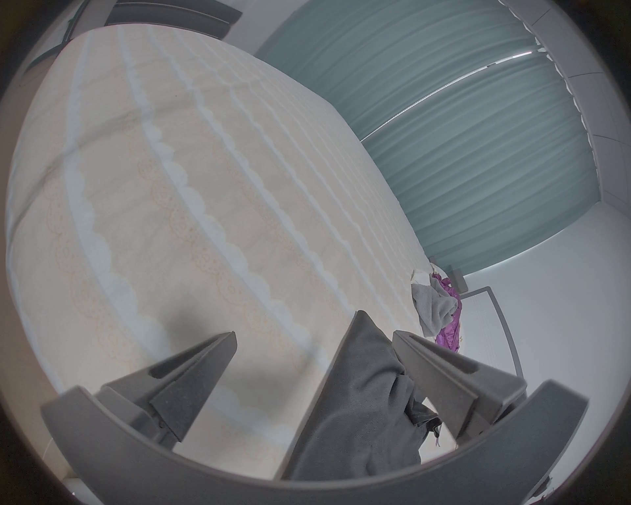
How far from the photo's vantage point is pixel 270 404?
0.313ft

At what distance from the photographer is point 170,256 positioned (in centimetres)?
9.0

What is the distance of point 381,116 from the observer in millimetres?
1140

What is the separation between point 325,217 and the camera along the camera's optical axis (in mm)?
247

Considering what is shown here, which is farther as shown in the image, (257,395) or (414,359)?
(257,395)

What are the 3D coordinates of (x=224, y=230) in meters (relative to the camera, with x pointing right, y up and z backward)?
(-0.073, 0.018, -0.127)

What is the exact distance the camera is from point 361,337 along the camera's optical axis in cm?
18.3

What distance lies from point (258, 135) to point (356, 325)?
28.6 centimetres

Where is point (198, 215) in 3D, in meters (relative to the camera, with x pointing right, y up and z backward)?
(-0.089, 0.028, -0.113)

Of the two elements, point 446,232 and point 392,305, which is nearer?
point 392,305

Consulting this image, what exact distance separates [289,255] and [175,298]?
4.24 inches

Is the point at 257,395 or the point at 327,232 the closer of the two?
the point at 257,395

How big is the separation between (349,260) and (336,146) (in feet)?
1.34

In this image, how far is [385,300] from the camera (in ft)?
0.97

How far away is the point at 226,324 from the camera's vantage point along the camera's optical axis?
0.10 meters

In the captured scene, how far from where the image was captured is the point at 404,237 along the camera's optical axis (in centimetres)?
69.2

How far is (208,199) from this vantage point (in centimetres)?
12.4

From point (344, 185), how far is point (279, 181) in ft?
0.68

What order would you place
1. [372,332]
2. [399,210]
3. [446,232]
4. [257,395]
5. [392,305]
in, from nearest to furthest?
[257,395] < [372,332] < [392,305] < [399,210] < [446,232]

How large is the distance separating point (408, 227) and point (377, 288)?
2.853ft

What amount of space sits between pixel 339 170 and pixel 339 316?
336 mm

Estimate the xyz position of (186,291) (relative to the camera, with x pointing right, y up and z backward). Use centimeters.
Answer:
(-8.1, -2.5, -9.2)

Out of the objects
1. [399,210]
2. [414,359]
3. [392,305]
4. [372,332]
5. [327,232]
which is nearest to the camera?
[414,359]
